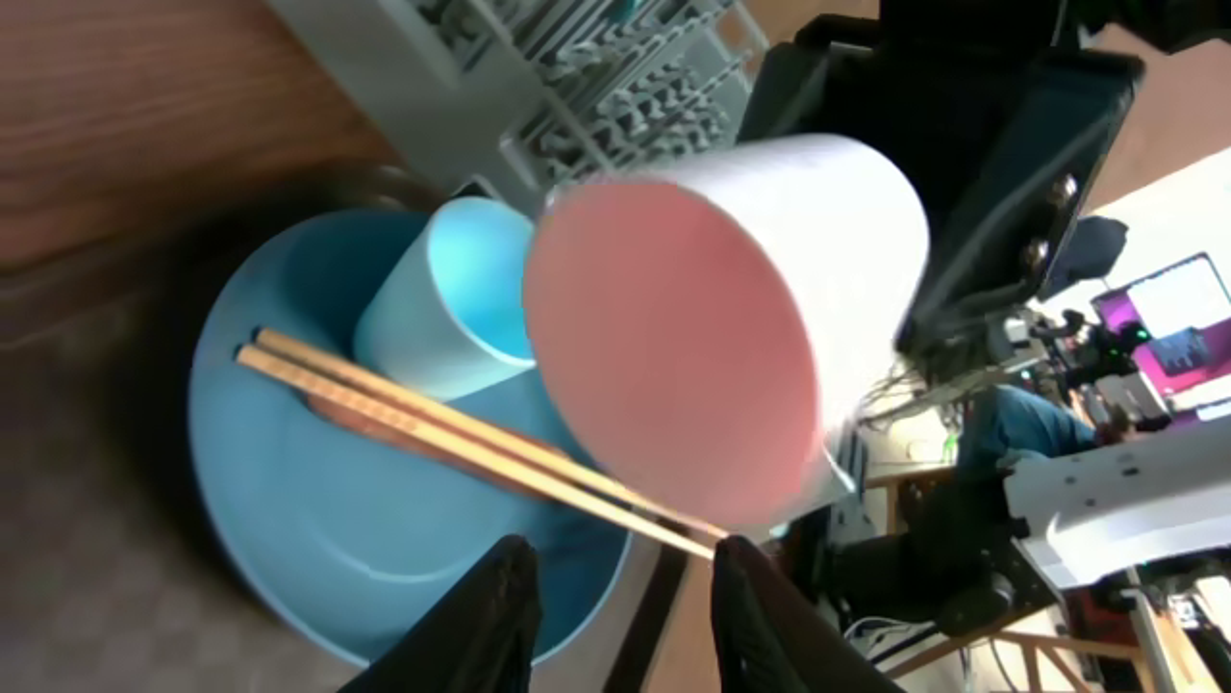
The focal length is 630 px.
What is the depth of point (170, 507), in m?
0.216
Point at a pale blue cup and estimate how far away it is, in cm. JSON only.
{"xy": [443, 337], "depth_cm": 23.8}
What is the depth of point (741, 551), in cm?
8.7
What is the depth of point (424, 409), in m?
0.270
